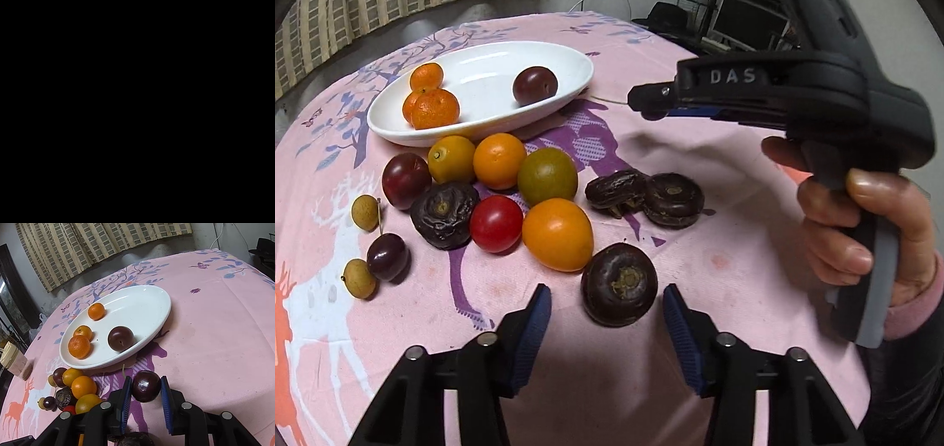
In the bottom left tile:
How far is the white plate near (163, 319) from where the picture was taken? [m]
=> I'd estimate 0.198 metres.
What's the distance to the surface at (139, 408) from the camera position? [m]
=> Maybe 0.146 metres.
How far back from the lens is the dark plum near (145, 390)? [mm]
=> 104 millimetres, roughly.
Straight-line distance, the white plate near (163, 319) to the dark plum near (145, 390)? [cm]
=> 12.0 centimetres
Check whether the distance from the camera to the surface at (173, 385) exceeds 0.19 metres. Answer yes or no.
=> No
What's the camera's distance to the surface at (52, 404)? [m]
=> It's about 0.184 metres away.
